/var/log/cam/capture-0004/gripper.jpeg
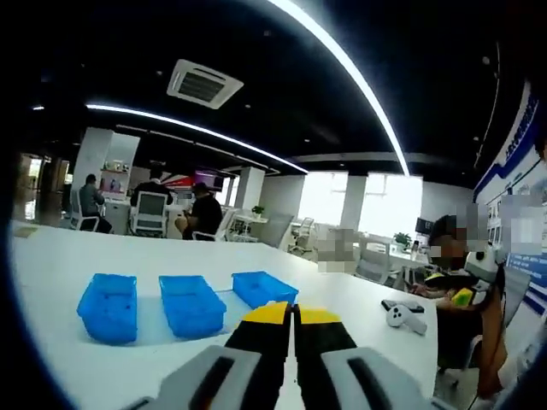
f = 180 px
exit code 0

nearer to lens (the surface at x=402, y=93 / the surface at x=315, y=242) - the surface at x=402, y=93
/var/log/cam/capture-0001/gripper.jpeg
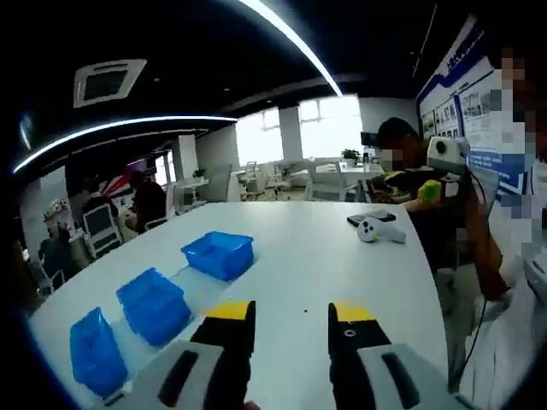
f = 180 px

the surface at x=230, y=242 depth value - 48cm
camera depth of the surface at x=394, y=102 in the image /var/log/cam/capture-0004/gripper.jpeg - 178cm
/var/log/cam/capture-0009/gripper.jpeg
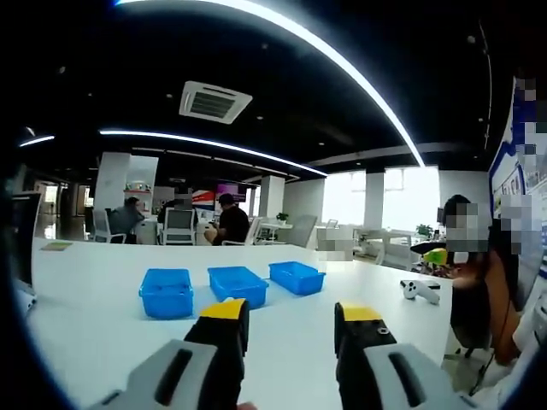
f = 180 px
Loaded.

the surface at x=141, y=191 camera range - 279cm
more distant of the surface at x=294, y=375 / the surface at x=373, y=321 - the surface at x=294, y=375
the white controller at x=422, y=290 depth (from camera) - 41cm
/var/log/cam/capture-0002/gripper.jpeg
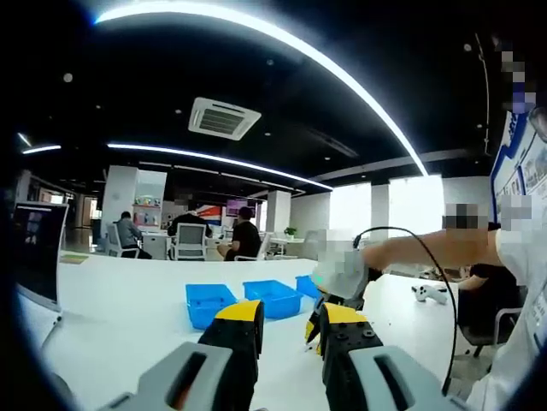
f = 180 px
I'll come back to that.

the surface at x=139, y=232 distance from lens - 213cm
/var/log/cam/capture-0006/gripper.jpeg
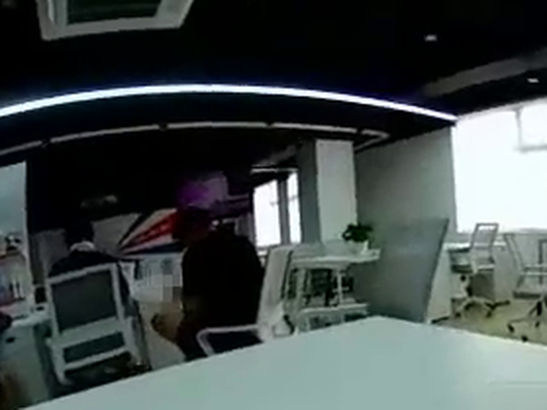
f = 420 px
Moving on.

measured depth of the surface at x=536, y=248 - 387cm
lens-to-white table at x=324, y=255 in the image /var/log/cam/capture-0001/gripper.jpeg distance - 42cm
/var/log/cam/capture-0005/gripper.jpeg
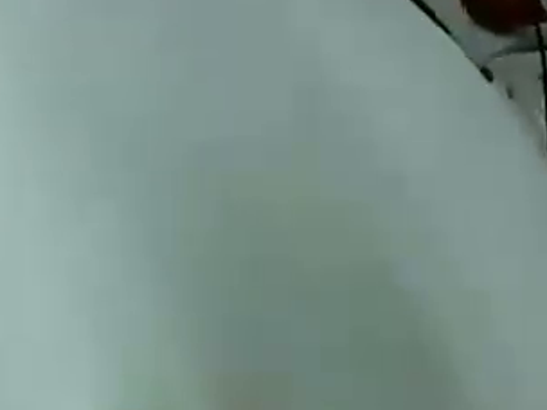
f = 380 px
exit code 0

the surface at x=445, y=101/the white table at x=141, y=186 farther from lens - the surface at x=445, y=101
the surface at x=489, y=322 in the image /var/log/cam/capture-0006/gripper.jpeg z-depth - 329cm
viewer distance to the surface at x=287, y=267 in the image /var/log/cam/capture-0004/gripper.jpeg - 85cm
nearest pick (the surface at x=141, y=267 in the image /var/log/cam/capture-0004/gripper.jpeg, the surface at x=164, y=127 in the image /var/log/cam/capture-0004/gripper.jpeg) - the surface at x=141, y=267 in the image /var/log/cam/capture-0004/gripper.jpeg
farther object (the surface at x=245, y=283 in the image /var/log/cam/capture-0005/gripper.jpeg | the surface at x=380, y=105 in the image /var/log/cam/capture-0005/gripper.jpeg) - the surface at x=380, y=105 in the image /var/log/cam/capture-0005/gripper.jpeg
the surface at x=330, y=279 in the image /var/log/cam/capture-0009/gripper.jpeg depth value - 65cm
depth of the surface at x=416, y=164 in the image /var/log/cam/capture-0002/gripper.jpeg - 354cm
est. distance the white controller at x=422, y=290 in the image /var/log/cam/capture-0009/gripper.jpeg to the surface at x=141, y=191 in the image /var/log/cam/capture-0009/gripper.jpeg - 426cm
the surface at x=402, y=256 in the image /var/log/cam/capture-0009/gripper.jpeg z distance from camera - 178cm
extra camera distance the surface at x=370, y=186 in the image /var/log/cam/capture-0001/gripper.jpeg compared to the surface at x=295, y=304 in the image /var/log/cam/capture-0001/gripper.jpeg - 173cm
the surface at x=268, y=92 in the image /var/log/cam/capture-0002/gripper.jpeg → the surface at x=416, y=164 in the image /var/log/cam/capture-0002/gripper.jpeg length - 386cm
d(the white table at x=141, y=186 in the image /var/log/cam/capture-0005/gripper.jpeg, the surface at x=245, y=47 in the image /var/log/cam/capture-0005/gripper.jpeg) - 8cm
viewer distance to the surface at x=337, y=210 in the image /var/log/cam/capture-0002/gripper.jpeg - 548cm
